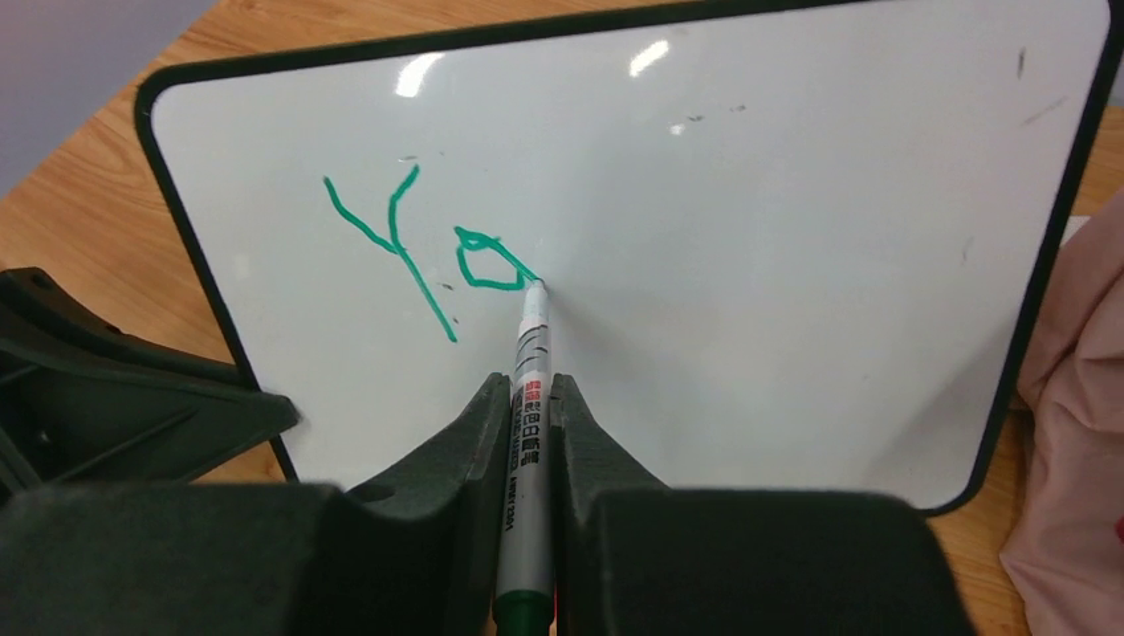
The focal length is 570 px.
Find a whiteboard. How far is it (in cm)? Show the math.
Pixel: (766, 179)
Edge pixels: (192, 254), (1037, 254)
Span in pixels = 1037 - 192 = 845 px
Actual span ~ 28.8 cm
Depth = focal length * actual span / span in pixels = 570 * 28.8 / 845 = 19.4 cm
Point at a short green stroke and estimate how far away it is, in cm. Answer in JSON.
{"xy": [477, 241], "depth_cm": 19.2}
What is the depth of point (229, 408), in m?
0.221
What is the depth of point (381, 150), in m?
0.178
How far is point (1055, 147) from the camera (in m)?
0.171
